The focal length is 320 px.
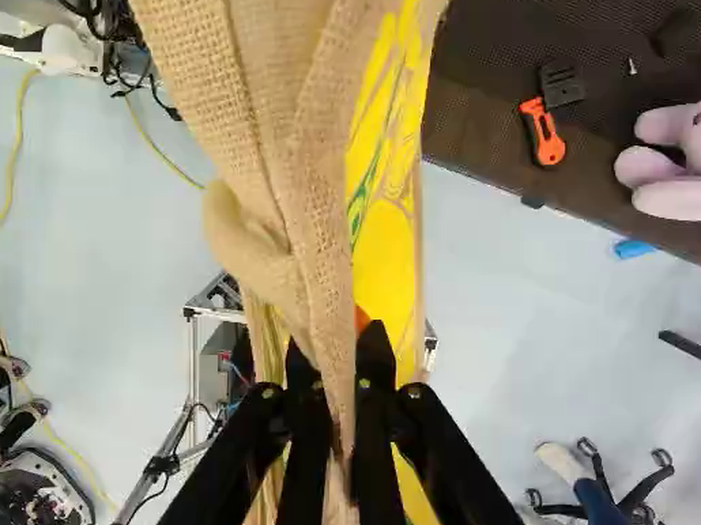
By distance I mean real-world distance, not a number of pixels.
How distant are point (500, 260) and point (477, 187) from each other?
29.8 centimetres

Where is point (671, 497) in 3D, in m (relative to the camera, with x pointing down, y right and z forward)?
(1.165, 1.592, 1.617)

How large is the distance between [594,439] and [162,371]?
6.403 ft

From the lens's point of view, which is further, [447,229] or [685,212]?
[447,229]

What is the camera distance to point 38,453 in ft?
4.942

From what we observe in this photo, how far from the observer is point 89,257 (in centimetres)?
122.9

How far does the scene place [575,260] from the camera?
1245mm

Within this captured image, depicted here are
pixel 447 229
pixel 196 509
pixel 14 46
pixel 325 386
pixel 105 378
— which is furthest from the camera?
pixel 105 378

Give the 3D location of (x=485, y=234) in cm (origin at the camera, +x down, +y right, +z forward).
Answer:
(-10.2, 49.3, 121.1)

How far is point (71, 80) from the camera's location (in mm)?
1020

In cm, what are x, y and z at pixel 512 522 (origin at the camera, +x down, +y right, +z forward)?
(6.8, 4.2, 8.6)

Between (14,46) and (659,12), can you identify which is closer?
(659,12)

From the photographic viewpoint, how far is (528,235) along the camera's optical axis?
3.981 ft

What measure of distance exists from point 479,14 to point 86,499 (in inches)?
96.94

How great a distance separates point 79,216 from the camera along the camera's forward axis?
3.855ft

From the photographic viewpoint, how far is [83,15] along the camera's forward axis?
569 mm

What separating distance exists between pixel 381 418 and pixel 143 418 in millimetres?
1796

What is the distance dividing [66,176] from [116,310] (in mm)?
545

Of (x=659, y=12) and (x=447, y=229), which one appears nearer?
(x=659, y=12)

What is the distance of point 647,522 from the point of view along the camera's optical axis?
1.566m

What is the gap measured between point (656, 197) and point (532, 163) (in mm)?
164

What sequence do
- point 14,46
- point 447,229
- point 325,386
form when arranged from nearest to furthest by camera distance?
1. point 325,386
2. point 14,46
3. point 447,229

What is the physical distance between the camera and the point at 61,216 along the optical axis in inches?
46.26
